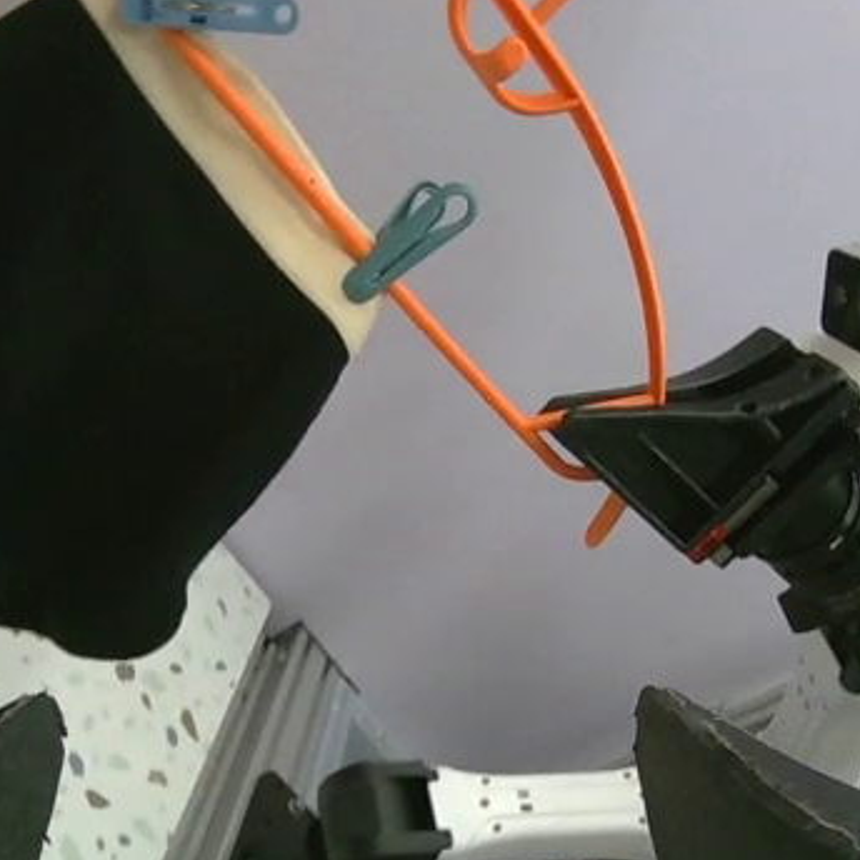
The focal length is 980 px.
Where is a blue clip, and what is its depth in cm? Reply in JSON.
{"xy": [246, 11], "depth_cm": 31.1}
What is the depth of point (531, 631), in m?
0.923
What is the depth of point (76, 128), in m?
0.324
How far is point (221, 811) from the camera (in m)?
0.716
